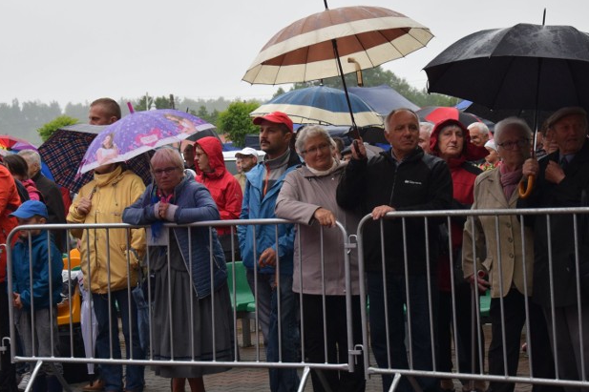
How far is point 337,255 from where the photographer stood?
7.17 m

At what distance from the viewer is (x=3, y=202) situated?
26.5ft

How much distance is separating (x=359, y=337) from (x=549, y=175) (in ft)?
6.30

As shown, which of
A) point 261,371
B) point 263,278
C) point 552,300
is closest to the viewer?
point 552,300

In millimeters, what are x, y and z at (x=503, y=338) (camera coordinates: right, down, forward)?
(1270, 864, 6598)

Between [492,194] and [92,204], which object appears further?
[92,204]

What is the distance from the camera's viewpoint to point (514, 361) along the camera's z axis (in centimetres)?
673

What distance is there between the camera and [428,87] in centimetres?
743

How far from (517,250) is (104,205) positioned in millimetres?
3186

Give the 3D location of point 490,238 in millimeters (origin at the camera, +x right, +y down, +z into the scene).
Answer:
(1211, 266, 6715)

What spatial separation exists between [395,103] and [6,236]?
28.5 ft

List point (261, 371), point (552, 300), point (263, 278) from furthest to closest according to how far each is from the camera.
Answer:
point (261, 371), point (263, 278), point (552, 300)

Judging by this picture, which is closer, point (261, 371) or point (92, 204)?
point (92, 204)

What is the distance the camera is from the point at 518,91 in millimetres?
7283

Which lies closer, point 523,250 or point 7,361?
point 523,250

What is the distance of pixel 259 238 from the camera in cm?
756

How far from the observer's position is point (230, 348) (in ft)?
24.9

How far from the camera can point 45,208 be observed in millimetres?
8236

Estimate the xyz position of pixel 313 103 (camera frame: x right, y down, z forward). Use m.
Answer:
(0.23, -1.11, 12.99)

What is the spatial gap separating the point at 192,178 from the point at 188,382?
155 cm

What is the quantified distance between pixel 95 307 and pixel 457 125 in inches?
118

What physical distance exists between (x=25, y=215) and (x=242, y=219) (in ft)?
5.78

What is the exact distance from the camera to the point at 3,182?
26.7ft
